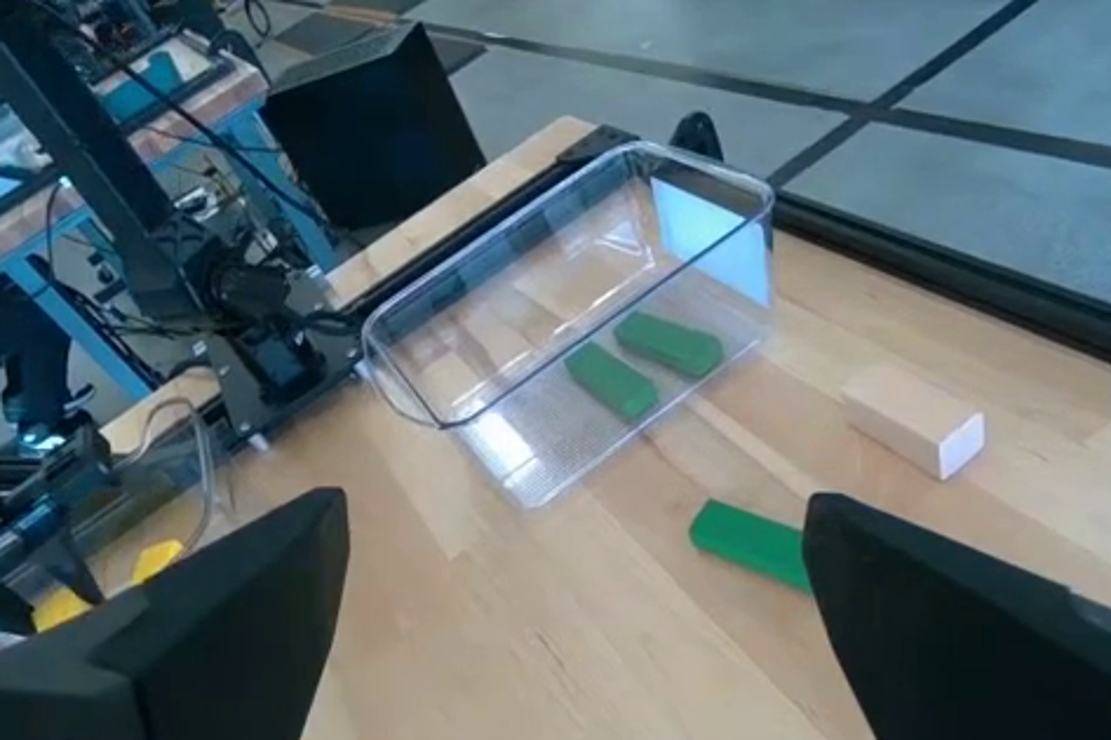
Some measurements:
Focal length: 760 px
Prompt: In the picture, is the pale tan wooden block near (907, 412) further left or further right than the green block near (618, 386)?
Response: Right

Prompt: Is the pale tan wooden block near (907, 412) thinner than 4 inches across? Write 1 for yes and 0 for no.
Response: 1

